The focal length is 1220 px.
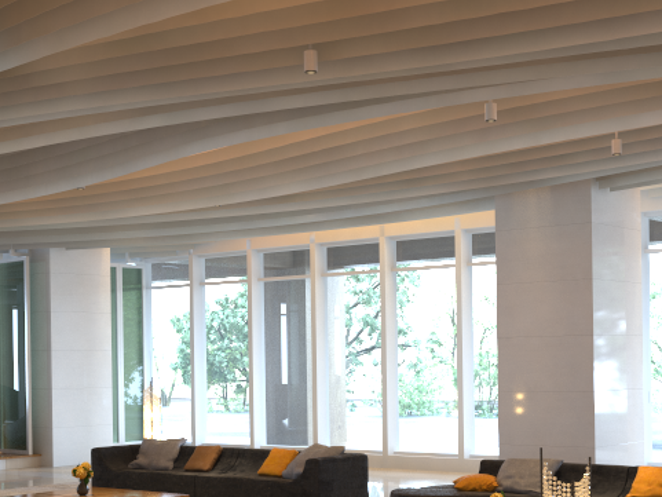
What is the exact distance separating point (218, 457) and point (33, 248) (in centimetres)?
640

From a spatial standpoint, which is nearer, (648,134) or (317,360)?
(648,134)

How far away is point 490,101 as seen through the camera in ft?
32.0

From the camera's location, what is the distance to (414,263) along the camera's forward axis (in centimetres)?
1838

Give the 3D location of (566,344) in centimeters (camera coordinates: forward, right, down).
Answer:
(1370, 265, 109)

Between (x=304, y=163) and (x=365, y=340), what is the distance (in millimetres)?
6462

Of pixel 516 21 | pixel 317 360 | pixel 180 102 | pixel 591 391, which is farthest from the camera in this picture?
pixel 317 360

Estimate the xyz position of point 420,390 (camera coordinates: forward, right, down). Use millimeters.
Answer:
(18155, 1340, 2122)

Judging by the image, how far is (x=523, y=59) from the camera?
7.82 meters

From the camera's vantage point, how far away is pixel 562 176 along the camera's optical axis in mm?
13209

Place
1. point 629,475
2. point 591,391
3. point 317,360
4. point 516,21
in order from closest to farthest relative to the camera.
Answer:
point 516,21 < point 629,475 < point 591,391 < point 317,360

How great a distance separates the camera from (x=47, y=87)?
9.10 m

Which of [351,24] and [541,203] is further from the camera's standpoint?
[541,203]

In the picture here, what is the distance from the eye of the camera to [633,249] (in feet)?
47.2

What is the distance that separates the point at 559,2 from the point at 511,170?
5879mm

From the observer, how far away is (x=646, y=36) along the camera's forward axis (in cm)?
750

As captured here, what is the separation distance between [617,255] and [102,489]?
21.1 feet

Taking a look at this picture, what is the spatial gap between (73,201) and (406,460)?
20.4 ft

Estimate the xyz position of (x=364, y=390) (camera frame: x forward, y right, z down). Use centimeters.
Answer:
(1883, 51, 220)

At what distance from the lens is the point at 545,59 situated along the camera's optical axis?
827 centimetres

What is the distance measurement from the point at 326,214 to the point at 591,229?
13.0 feet

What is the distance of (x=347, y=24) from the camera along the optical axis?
7.86 meters

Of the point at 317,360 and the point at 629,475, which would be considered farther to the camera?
the point at 317,360
